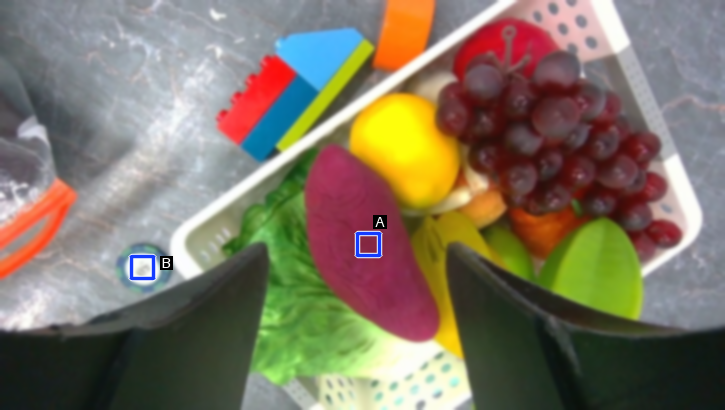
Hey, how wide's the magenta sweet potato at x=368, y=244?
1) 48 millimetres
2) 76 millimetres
1
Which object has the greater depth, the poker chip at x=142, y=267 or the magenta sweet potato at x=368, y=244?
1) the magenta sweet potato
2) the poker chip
2
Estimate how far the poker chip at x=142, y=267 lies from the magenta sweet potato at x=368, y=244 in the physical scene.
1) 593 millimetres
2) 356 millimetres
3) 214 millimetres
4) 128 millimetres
3
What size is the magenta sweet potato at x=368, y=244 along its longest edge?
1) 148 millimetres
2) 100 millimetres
2
